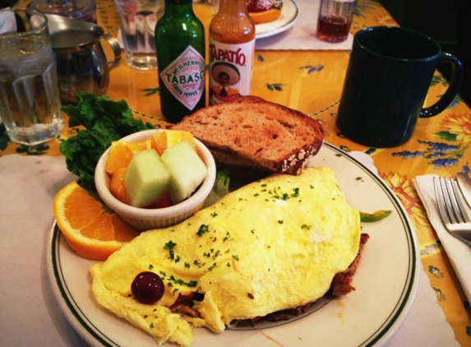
Tell me the distance between the camera and the honeydew melon chunk @ (183,170).
Options: 10.8 inches | 18.3 inches
18.3 inches

In terms of depth, which comes first from the camera: the orange slice @ (89,224) or the metal creamer pitcher?
Options: the orange slice | the metal creamer pitcher
the orange slice

how far between the metal creamer pitcher @ (80,56) and the honeydew melon chunk @ (183,170)
Options: 4.3 inches | 26.7 inches | 14.5 inches | 7.8 inches
7.8 inches

I need to know which is nearer the camera, the fruit cup or the toasted bread slice @ (256,136).
Options: the toasted bread slice | the fruit cup
the fruit cup

